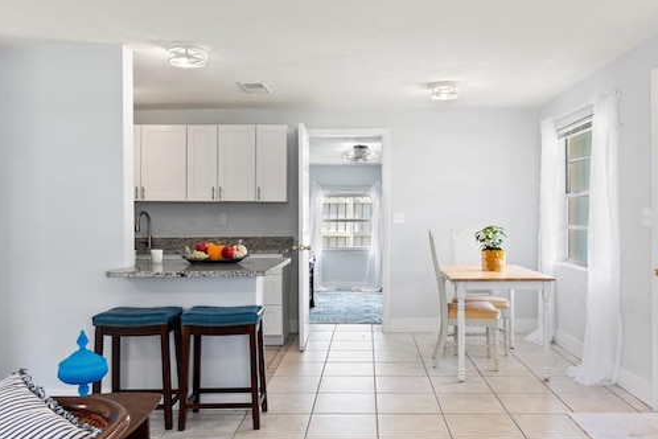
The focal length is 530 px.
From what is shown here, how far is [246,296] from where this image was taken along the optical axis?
3.44 meters

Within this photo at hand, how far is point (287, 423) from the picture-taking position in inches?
126

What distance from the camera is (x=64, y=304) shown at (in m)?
3.58

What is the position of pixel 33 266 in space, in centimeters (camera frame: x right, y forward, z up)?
(-196, 362, -31)

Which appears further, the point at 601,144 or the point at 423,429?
the point at 601,144

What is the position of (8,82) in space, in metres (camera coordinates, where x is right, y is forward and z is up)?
(-2.15, 3.67, 0.92)

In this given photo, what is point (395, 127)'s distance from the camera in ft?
18.7

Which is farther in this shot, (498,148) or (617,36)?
(498,148)

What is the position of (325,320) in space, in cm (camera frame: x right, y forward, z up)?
(-4, 658, -125)

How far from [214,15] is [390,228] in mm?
3145

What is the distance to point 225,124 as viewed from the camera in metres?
5.59

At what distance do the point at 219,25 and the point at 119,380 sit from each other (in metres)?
2.29

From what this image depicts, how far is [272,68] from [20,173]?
6.28 feet

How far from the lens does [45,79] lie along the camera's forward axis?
12.0 ft

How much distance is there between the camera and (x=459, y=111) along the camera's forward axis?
18.6 ft

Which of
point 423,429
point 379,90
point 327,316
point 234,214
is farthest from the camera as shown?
point 327,316

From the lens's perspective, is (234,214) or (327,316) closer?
(234,214)

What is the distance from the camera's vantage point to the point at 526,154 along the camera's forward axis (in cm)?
562

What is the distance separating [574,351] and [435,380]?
1525 millimetres

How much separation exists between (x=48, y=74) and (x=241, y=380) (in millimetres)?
2402

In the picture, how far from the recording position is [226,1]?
2.91m

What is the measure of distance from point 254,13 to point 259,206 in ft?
9.45

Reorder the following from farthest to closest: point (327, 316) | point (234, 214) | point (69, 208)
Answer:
point (327, 316), point (234, 214), point (69, 208)
